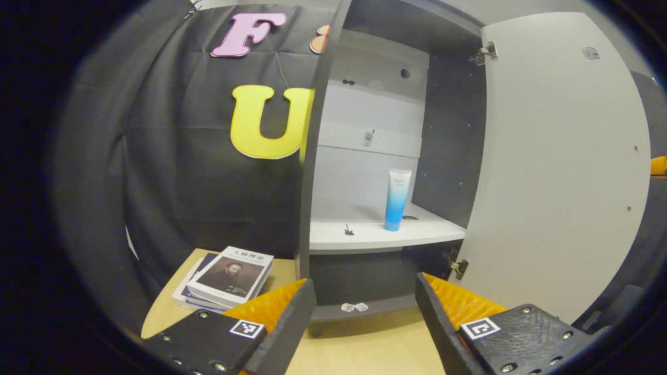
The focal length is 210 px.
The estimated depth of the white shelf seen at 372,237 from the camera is 40.2 cm.
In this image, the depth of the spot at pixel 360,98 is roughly 61.7 cm.
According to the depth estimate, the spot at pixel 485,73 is 35.6 cm from the camera.
